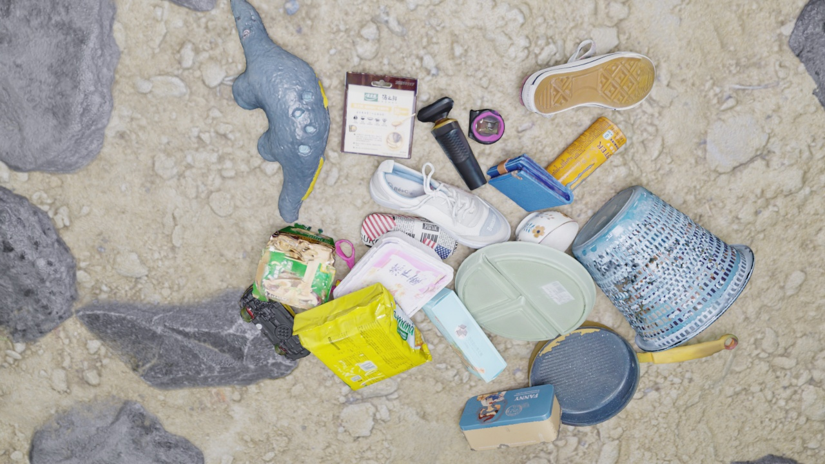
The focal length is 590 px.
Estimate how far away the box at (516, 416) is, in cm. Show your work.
Edge pixels: (460, 427), (561, 411)
Real size parallel to the image plane ≈ 17.8 cm
Size in pixels = √((561 - 460)² + (427 - 411)²) = 102 px
Distance = focal length · real size / size in pixels = 590 · 17.8 / 102 = 103.0 cm
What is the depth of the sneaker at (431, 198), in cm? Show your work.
Edge pixels: (376, 169), (511, 234)
Real size parallel to the image plane ≈ 23.6 cm
Size in pixels = √((511 - 376)² + (234 - 169)²) = 150 px
Distance = focal length · real size / size in pixels = 590 · 23.6 / 150 = 92.8 cm
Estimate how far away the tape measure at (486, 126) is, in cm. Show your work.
Edge pixels: (468, 126), (504, 126)
Real size parallel to the image plane ≈ 5.7 cm
Size in pixels = 504 - 468 = 36 px
Distance = focal length · real size / size in pixels = 590 · 5.7 / 36 = 93.4 cm
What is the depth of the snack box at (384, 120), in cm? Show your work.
Edge pixels: (382, 75), (374, 155)
Real size parallel to the image plane ≈ 12.7 cm
Size in pixels = √((382 - 374)² + (155 - 75)²) = 80 px
Distance = focal length · real size / size in pixels = 590 · 12.7 / 80 = 93.7 cm
